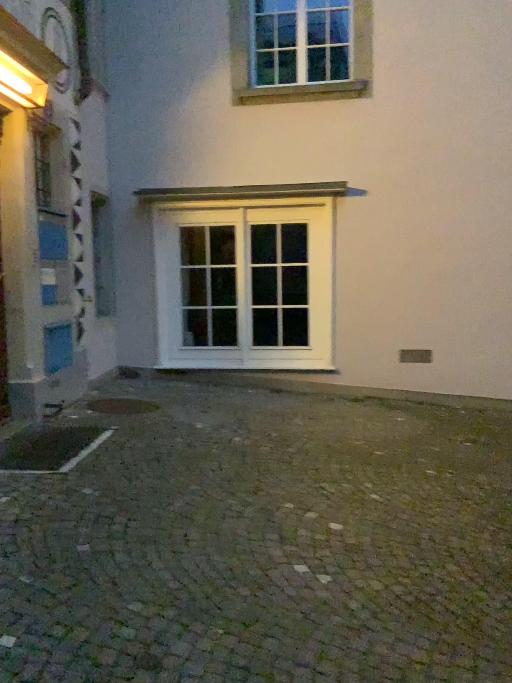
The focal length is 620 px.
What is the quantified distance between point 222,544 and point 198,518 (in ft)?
1.03

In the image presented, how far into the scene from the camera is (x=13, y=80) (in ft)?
14.3

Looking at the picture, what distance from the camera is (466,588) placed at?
2924 mm

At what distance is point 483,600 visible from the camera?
112 inches

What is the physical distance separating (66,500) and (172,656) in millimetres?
1436

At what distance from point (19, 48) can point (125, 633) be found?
387 centimetres

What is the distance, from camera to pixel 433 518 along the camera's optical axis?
145 inches

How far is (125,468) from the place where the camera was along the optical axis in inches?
159

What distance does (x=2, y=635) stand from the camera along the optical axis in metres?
2.32

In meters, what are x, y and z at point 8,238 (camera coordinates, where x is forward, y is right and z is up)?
(4.70, -1.88, 0.78)

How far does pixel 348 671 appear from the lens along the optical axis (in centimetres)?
230

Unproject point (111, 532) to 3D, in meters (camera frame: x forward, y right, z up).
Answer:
(3.16, -0.73, -0.96)

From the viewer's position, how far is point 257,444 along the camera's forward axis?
4.75 metres

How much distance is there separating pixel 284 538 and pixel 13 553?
1.32 m

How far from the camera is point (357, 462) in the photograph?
14.8 feet

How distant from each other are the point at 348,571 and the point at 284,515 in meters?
0.63

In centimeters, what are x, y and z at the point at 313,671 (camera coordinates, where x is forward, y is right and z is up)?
(228, 21, -119)
